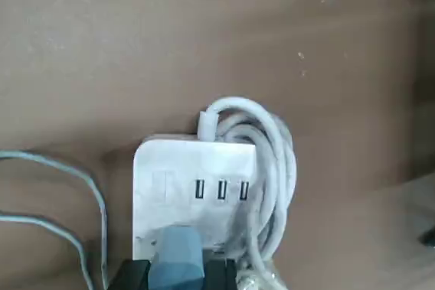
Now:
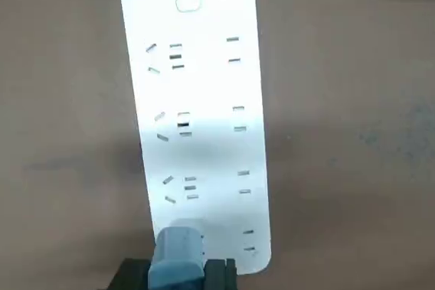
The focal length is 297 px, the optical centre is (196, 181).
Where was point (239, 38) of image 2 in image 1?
out of view
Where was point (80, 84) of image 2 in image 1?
out of view
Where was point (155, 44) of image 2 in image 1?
out of view
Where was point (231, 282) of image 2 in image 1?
on the gripper
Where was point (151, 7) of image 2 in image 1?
out of view
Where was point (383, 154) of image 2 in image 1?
out of view
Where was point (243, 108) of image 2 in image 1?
out of view
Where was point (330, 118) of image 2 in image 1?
out of view
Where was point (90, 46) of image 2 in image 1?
out of view
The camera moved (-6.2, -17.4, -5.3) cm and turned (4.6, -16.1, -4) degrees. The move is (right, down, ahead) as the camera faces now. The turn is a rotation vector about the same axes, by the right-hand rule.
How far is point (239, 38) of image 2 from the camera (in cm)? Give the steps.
Match in image 1: out of view, so can't triangulate
Depth: about 18.1 cm
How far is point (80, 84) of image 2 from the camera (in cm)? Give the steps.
Match in image 1: out of view, so can't triangulate
Depth: about 20.3 cm
